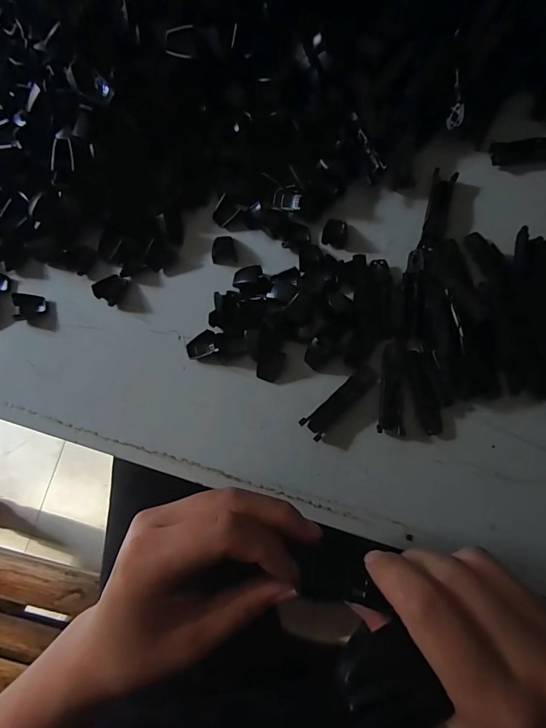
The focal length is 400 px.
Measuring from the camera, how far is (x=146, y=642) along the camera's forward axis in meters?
0.172

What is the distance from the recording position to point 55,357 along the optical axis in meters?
0.303

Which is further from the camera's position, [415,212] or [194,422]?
[415,212]

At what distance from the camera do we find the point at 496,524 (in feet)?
0.881

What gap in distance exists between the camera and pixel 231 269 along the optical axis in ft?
1.026

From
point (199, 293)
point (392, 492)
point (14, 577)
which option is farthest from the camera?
point (14, 577)

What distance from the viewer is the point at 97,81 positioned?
0.280 metres

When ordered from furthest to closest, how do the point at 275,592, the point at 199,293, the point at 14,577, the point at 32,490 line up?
1. the point at 32,490
2. the point at 14,577
3. the point at 199,293
4. the point at 275,592

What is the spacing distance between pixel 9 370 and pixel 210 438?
16.1 centimetres

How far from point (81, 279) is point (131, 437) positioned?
131 millimetres

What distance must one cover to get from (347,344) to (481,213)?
0.156 metres

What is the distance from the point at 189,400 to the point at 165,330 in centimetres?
5.7

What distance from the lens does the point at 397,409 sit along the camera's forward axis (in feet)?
0.931

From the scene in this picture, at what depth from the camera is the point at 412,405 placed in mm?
284

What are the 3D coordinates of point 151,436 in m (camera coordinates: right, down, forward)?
(-0.087, 0.052, 0.288)

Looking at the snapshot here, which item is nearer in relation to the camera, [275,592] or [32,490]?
[275,592]

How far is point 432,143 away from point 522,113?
0.081 metres

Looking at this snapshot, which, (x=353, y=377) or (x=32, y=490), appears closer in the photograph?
(x=353, y=377)

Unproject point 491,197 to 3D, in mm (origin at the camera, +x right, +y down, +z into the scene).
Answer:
(176, -134, 322)

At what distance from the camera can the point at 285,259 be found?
31.4 cm

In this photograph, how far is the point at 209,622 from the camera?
0.585 ft

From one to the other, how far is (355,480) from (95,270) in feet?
0.832

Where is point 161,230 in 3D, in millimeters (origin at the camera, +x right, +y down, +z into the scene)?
(-85, -102, 307)
